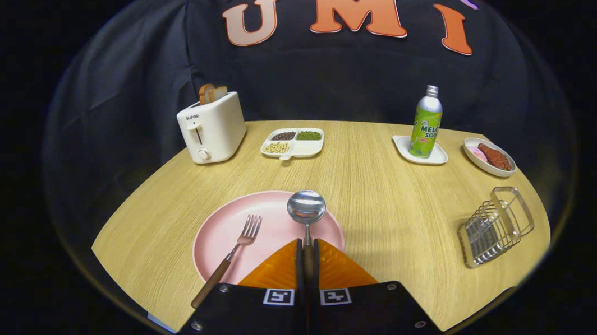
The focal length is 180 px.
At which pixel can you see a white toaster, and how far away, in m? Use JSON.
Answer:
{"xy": [212, 129], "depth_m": 0.394}

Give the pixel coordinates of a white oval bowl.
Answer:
[489, 156]

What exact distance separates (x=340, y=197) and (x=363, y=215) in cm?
5.8

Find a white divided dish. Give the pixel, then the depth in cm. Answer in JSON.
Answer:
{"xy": [293, 143], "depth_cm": 47.8}

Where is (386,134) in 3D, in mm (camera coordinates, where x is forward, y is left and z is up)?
(518, -272, 119)

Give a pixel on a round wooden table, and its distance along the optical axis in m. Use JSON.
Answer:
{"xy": [381, 208], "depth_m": 0.274}

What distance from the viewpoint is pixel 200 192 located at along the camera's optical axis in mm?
357

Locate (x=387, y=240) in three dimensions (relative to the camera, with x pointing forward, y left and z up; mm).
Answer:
(220, -124, -119)

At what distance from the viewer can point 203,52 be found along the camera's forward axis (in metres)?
0.649

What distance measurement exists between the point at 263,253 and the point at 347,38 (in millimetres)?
752

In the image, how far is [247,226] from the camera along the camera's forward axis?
263 mm

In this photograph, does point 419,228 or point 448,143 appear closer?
point 419,228

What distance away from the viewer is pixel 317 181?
0.359m

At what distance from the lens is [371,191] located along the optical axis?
313mm

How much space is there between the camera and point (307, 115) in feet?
2.464

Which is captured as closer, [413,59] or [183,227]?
[183,227]

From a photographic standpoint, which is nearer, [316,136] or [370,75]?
[316,136]

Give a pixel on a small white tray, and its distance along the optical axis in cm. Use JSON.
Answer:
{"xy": [436, 157], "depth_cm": 36.9}

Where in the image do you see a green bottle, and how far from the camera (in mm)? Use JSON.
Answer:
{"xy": [426, 122], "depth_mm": 319}

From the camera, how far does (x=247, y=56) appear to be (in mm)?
637

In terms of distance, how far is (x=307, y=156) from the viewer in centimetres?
43.2

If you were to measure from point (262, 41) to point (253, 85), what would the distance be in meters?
0.240

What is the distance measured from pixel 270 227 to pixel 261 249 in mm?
42
